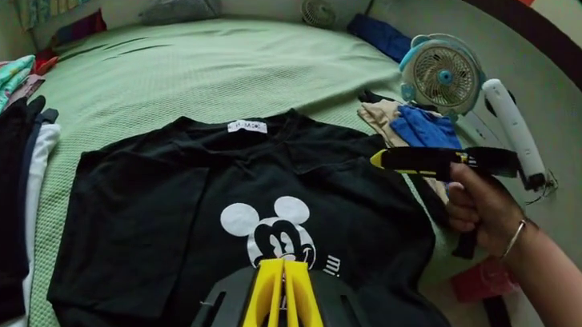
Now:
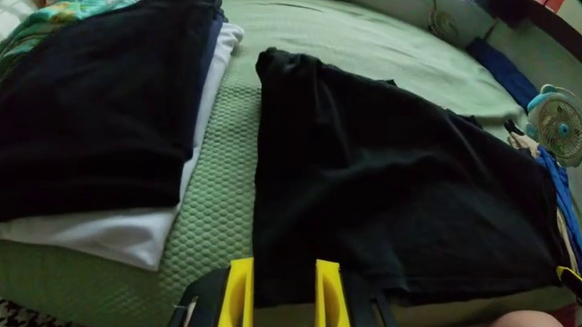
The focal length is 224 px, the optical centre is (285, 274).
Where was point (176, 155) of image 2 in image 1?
[12, 282]
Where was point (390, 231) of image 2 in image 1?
[153, 286]
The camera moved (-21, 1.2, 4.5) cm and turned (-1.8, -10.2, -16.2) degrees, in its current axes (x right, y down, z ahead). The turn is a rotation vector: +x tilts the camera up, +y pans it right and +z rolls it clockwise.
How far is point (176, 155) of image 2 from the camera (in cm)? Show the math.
Match in image 1: (12, 282)
Lens distortion: too large to triangulate
Estimated depth ≈ 16.0 cm
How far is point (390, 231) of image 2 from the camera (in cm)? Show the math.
Match in image 1: (153, 286)
Lens distortion: too large to triangulate
Estimated depth ≈ 20.8 cm
